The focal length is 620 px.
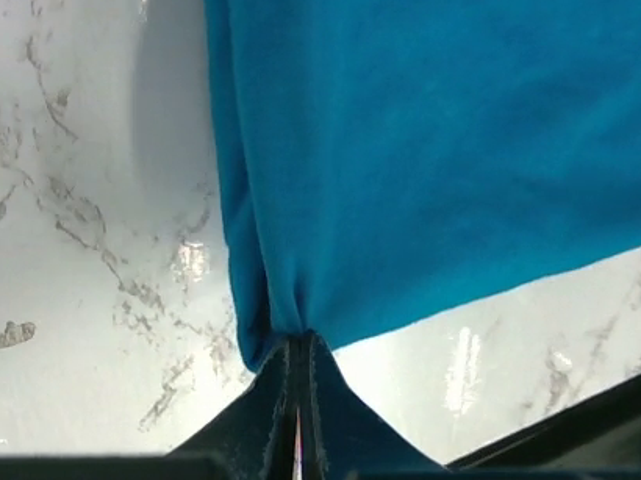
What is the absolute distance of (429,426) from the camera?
0.280 m

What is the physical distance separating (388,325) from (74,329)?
0.094 m

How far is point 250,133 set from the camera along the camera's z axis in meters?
0.158

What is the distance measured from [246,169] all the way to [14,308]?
2.84 inches

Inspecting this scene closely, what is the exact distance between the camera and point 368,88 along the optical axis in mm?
172

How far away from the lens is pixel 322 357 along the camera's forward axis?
130 millimetres

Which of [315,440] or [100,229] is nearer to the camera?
[315,440]

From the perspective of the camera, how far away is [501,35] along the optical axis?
0.612 ft

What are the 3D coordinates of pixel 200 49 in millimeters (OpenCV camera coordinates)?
(-30, -48, 157)

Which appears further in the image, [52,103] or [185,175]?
[185,175]

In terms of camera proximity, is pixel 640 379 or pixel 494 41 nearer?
pixel 494 41

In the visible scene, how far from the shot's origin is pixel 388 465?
0.077 metres

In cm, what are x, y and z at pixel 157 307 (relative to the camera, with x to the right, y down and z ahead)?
(-4.9, 2.0, 18.2)

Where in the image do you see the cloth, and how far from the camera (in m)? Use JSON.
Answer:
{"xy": [455, 99], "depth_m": 0.187}

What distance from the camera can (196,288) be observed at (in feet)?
0.610

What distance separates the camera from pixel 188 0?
0.493ft

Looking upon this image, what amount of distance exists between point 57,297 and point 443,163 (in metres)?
0.119

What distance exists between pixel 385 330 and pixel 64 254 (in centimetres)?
9.8
